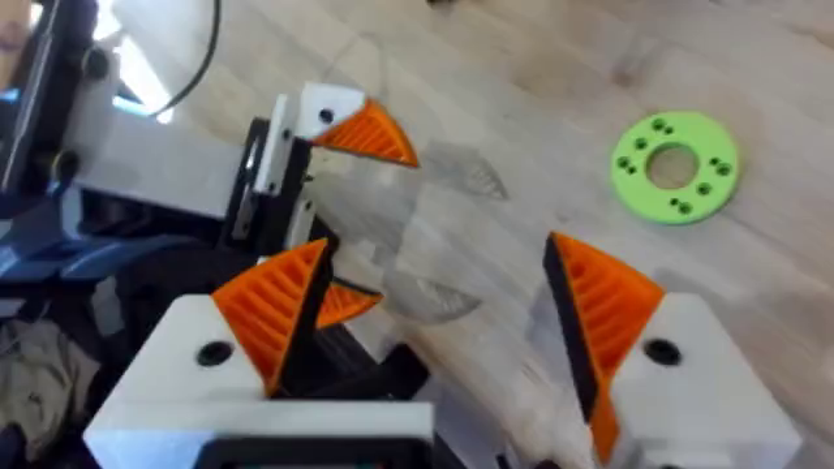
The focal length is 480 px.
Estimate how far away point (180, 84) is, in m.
0.704
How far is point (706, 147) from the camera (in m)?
0.358
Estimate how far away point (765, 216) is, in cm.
35.3
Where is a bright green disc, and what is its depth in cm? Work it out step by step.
Location: (682, 206)
Endpoints: (676, 112), (676, 223)
Apparent size = 223 - 112 = 111 px
True size ≈ 8.7 cm
Distance = focal length · true size / apparent size = 480 · 8.7 / 111 = 37.6 cm
